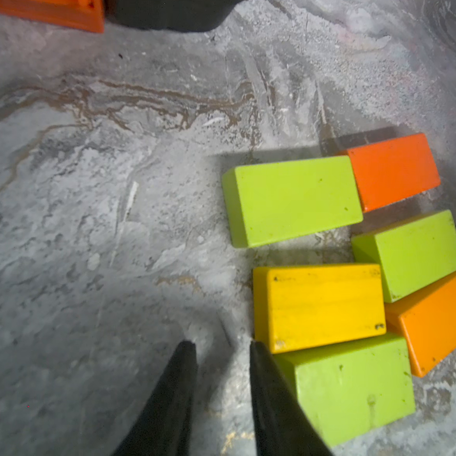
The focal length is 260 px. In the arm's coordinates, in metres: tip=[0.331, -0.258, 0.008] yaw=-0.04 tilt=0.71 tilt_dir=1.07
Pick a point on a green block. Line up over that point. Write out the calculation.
Green block: at (287, 200)
Where the gripper would land: (222, 357)
Gap right in the picture ≈ 0.024 m
Gap up in the picture ≈ 0.055 m
Picture right, in the arm's axes = (cos(yaw), sin(yaw)) = (cos(-0.04), sin(-0.04)) = (0.999, -0.040)
Picture up, in the arm's axes = (-sin(yaw), cos(yaw)) = (0.040, 0.999)
Move = gap right * picture right + gap up * picture up = 0.024 * (0.999, -0.040) + 0.055 * (0.040, 0.999) = (0.026, 0.054) m
Goal = tip + move = (0.331, -0.258) + (0.026, 0.054) = (0.357, -0.204) m
Distance to move = sqrt(0.026^2 + 0.054^2) = 0.060 m
Lined up before the move (within 0.02 m)? 0.060 >= 0.02, so no
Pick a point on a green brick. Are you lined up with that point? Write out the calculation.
Green brick: at (349, 382)
Where the gripper would land: (222, 357)
Gap right in the picture ≈ 0.044 m
Gap up in the picture ≈ -0.009 m
Picture right, in the arm's axes = (cos(yaw), sin(yaw)) = (cos(-0.04), sin(-0.04)) = (0.999, -0.040)
Picture up, in the arm's axes = (-sin(yaw), cos(yaw)) = (0.040, 0.999)
Move = gap right * picture right + gap up * picture up = 0.044 * (0.999, -0.040) + (-0.009) * (0.040, 0.999) = (0.044, -0.011) m
Goal = tip + move = (0.331, -0.258) + (0.044, -0.011) = (0.375, -0.269) m
Distance to move = sqrt(0.044^2 + (-0.011)^2) = 0.045 m
Lined up (within 0.02 m)? 0.045 >= 0.02, so no
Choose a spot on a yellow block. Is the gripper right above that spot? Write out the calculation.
Yellow block: at (318, 305)
Where the gripper would land: (222, 357)
Gap right in the picture ≈ 0.034 m
Gap up in the picture ≈ 0.016 m
Picture right, in the arm's axes = (cos(yaw), sin(yaw)) = (cos(-0.04), sin(-0.04)) = (0.999, -0.040)
Picture up, in the arm's axes = (-sin(yaw), cos(yaw)) = (0.040, 0.999)
Move = gap right * picture right + gap up * picture up = 0.034 * (0.999, -0.040) + 0.016 * (0.040, 0.999) = (0.035, 0.015) m
Goal = tip + move = (0.331, -0.258) + (0.035, 0.015) = (0.366, -0.243) m
Distance to move = sqrt(0.035^2 + 0.015^2) = 0.038 m
Lined up (within 0.02 m)? 0.038 >= 0.02, so no
